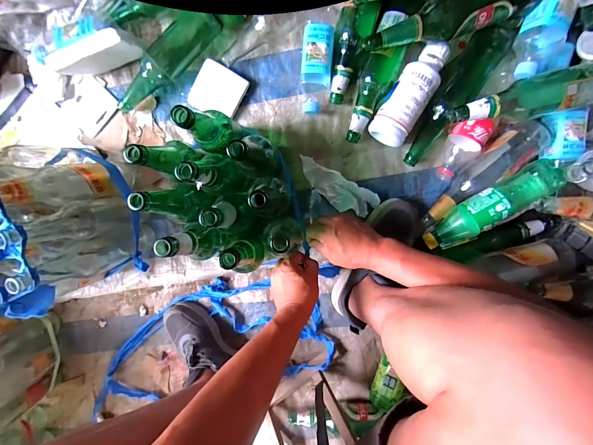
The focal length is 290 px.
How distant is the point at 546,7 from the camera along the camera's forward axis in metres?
0.44

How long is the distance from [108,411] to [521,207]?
3.429 feet

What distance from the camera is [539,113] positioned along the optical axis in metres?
0.48

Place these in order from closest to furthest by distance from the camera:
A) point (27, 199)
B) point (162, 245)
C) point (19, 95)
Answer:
point (162, 245)
point (27, 199)
point (19, 95)

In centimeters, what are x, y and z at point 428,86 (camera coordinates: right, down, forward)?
(23.1, -23.7, 50.0)

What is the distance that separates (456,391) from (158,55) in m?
0.67

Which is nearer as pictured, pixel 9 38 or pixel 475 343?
pixel 475 343

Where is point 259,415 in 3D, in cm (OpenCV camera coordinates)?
(-4.3, 22.6, 33.7)

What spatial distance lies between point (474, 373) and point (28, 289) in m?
0.55

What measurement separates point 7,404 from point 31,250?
38.2 cm

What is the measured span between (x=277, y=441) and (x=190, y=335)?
0.30 meters

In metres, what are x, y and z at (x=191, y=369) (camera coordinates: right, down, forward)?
(-0.215, 0.299, 0.583)

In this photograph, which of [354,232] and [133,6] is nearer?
[354,232]

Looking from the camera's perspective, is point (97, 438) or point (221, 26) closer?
point (97, 438)

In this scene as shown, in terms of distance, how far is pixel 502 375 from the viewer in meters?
0.17

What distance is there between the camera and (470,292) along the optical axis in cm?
27.1

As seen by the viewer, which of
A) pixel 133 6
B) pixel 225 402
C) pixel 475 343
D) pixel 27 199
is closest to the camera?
pixel 475 343

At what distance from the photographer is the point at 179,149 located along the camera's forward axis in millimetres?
445

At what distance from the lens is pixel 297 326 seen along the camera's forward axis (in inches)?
17.21

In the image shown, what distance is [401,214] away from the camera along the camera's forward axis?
0.55m

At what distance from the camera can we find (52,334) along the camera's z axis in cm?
66.7

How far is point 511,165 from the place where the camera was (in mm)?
528

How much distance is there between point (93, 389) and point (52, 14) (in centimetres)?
85.2
